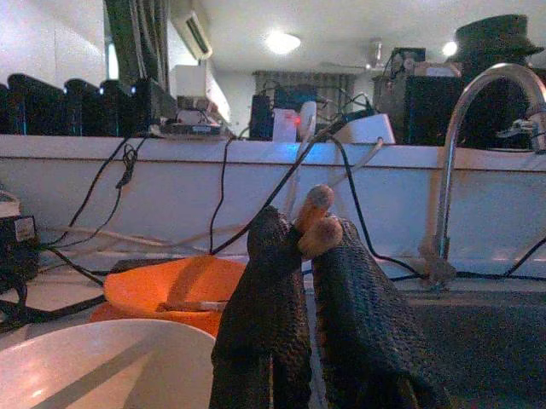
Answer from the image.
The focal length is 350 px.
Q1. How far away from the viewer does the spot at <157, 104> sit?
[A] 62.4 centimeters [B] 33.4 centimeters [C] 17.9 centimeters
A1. A

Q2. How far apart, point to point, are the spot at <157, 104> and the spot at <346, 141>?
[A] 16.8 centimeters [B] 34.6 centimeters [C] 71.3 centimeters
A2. B

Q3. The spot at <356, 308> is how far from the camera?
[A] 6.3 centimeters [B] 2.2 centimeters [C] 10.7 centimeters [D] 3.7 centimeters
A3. A

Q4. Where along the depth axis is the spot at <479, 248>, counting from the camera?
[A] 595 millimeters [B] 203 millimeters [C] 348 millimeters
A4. A

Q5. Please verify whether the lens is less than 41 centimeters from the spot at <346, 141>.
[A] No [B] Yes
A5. A

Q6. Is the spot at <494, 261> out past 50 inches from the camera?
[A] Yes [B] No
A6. B

